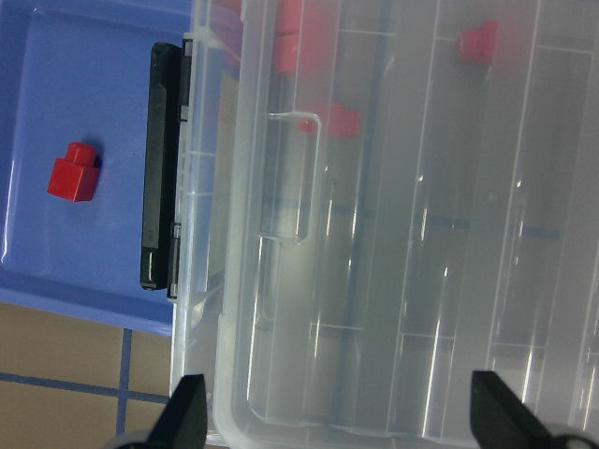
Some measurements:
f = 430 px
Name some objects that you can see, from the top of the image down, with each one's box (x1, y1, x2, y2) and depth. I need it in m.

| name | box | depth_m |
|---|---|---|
| blue plastic tray | [0, 0, 191, 334] | 0.453 |
| red toy block | [47, 142, 99, 202] | 0.435 |

